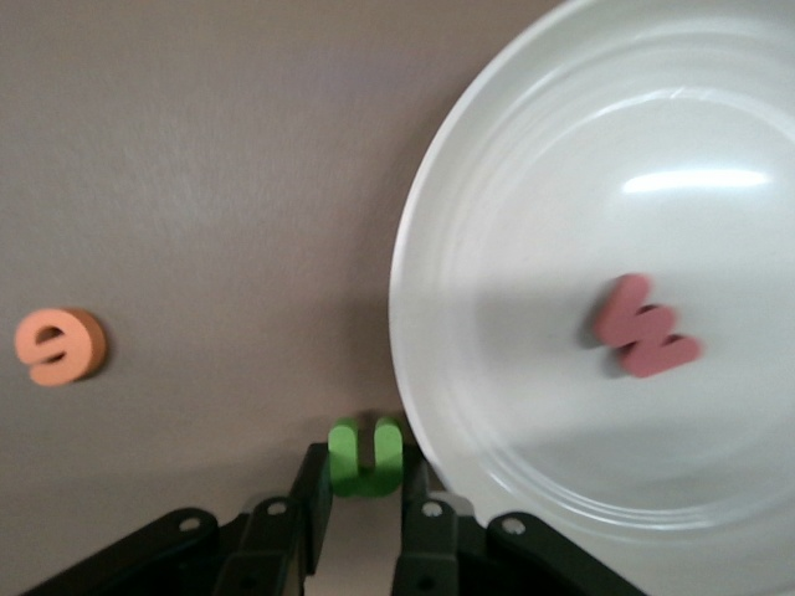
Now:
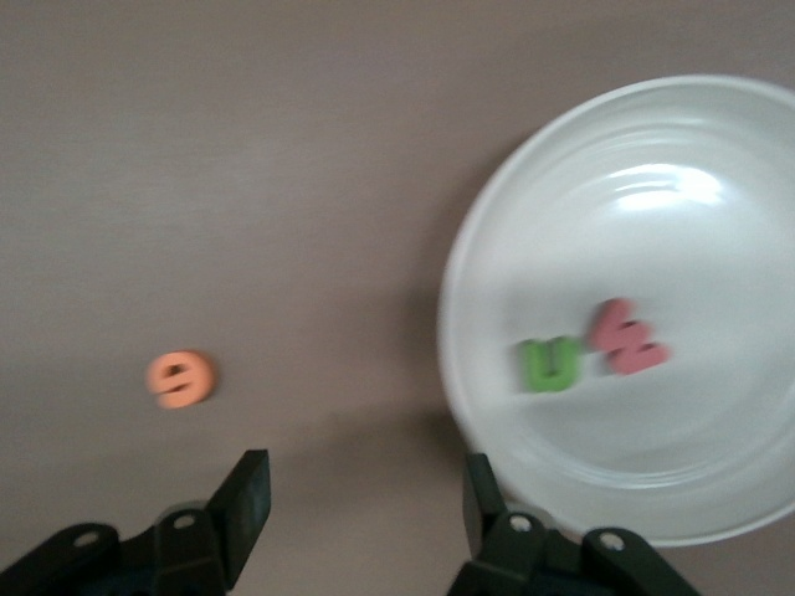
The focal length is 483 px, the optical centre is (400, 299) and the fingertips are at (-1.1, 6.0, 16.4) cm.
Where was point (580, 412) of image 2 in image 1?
[579, 428]
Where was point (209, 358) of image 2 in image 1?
[96, 323]
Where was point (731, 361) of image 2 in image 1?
[786, 362]
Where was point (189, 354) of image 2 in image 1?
[71, 315]
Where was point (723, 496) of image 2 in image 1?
[781, 542]
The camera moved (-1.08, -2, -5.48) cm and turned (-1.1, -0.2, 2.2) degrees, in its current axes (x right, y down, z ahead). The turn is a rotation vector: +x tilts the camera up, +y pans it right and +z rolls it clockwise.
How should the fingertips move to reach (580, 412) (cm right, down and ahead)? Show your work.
In image 1: (579, 428)
Lens distortion: small
With the camera's turn undone = (579, 428) rotated by (1.1, 0.2, -2.2) degrees = (585, 411)
Disparity in x = 585 - 580 = 5 px, too small to triangulate
Depth by eye ≈ 22.4 cm
Right of the camera = (x - centre x) · depth / focal length = (580 - 400) · 22.4 / 483 = 8.3 cm
Down from the camera = (y - centre y) · depth / focal length = (412 - 299) · 22.4 / 483 = 5.2 cm
From the fingertips = (right, down, depth) - fingertips = (8.3, 5.2, 22.4) - (-1.1, 6.0, 16.4) = (9.4, -0.8, 6.0) cm
If I closed now, would that point be between the fingertips? no
